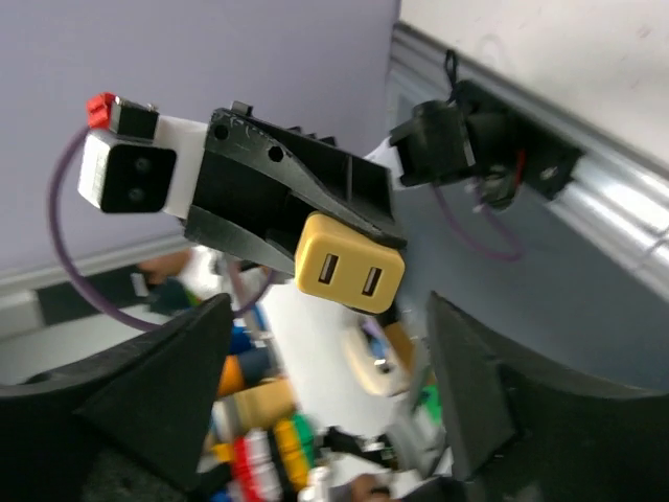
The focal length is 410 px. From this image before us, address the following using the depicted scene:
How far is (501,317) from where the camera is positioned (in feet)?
1.989

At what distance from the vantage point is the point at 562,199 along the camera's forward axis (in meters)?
0.448

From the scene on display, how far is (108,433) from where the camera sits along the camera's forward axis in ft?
0.221

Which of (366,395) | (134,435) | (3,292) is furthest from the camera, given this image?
(366,395)

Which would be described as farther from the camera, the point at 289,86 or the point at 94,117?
the point at 289,86

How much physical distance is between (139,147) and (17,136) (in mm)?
474

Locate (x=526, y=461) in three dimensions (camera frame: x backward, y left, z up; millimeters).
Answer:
(-64, -29, -33)

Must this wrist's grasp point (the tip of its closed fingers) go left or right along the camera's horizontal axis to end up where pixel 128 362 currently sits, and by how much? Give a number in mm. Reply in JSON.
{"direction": "left", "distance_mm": 39}

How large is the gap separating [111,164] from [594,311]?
18.67 inches

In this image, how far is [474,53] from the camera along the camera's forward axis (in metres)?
0.519

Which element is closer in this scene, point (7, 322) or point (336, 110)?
point (336, 110)

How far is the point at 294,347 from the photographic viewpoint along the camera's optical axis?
212.3cm

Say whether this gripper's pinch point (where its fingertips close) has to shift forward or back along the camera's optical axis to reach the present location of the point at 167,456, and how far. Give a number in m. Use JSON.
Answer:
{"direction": "back", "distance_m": 0.059}

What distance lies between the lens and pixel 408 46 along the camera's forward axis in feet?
2.099

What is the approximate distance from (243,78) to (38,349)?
265.9 centimetres

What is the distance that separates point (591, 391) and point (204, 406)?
9.5cm

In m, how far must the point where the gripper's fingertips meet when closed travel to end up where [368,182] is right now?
0.101

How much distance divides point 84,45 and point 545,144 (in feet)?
1.872

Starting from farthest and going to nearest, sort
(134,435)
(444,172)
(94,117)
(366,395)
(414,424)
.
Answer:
(366,395), (414,424), (444,172), (94,117), (134,435)

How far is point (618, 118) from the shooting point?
371mm

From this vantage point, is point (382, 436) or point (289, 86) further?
point (382, 436)

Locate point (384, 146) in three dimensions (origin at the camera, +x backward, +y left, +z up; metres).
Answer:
(-0.472, -0.047, 0.117)

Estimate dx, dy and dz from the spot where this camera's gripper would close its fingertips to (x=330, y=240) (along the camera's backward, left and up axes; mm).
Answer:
(-5, -1, 22)

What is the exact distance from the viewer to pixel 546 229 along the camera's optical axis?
482 mm

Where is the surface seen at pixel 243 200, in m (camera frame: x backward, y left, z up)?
(-0.218, 0.053, 0.026)

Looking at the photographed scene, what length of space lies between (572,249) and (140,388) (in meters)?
0.477

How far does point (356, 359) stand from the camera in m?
1.403
